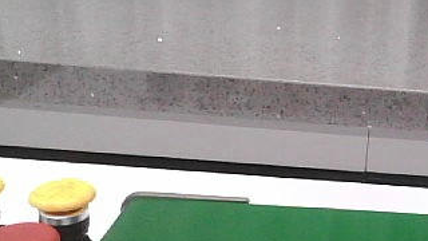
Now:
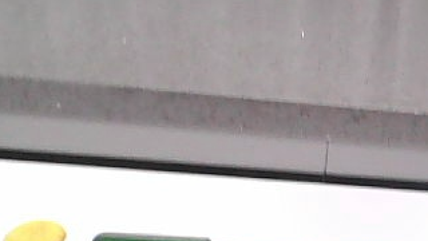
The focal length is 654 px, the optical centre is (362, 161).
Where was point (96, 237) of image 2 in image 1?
[128, 197]
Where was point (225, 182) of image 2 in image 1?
[260, 177]
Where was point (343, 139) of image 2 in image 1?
[384, 128]
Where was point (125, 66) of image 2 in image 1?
[159, 57]
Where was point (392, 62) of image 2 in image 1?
out of view
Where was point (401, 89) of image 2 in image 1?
out of view
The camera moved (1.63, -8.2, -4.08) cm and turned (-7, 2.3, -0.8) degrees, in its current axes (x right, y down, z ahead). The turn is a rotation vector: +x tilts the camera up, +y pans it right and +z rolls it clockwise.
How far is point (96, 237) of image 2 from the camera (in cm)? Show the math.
Match in image 1: (128, 197)
Lens distortion: small
Corrected for the turn = (128, 197) rotated by (7, -2.3, 0.8) degrees = (98, 113)
Shift in y = 113 - 237 = -124 px
Pixels from centre = 113 - 161 = -48 px
Depth = (focal length * move down - pixels from centre * move ahead) / shift = (654 * (-8.2) - (-48) * (-4.08)) / (-124) = (-5362.8 - 195.84) / (-124) = -5558.64 / (-124) = 44.8 cm
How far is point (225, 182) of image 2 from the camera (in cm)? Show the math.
Match in image 1: (260, 177)
Lens distortion: small
Corrected for the turn = (260, 177) rotated by (7, -2.3, 0.8) degrees = (233, 95)
Shift in y = 95 - 182 = -87 px
Pixels from centre = 95 - 161 = -66 px
Depth = (focal length * move down - pixels from centre * move ahead) / shift = (654 * (-8.2) - (-66) * (-4.08)) / (-87) = (-5362.8 - 269.28) / (-87) = -5632.08 / (-87) = 64.7 cm
